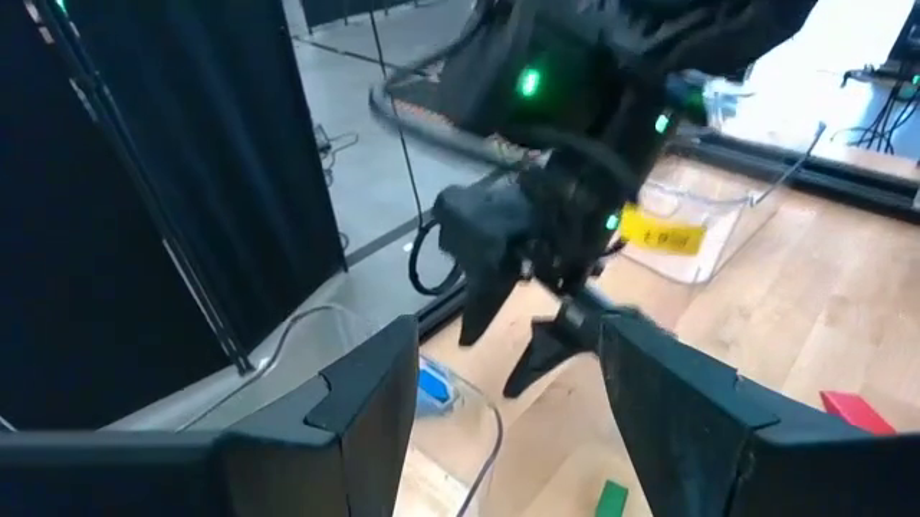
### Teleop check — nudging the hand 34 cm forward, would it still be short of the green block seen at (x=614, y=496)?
no

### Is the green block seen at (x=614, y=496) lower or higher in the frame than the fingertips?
The green block seen at (x=614, y=496) is lower in the frame.

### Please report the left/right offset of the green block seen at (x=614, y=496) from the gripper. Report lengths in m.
0.091 m right, approximately.

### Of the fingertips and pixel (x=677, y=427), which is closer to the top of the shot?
The fingertips are closer to the top edge than pixel (x=677, y=427).

